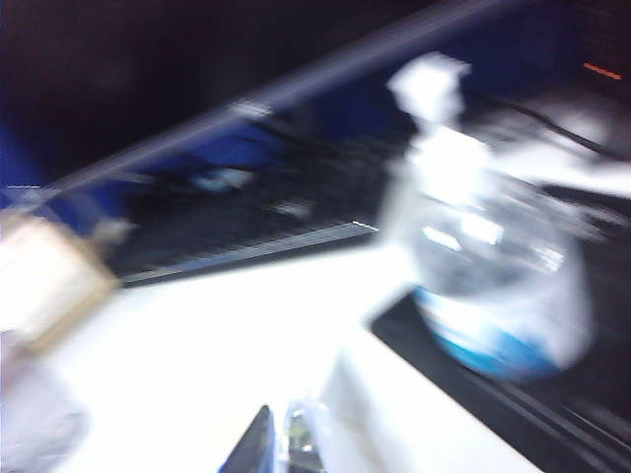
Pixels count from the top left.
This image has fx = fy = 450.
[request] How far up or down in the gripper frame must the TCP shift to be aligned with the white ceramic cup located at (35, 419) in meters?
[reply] 0.286 metres down relative to the gripper axis.
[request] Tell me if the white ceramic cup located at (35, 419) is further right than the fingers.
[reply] No
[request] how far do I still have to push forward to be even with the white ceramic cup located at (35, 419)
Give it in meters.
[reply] Roughly 0.201 metres ahead of the tips.
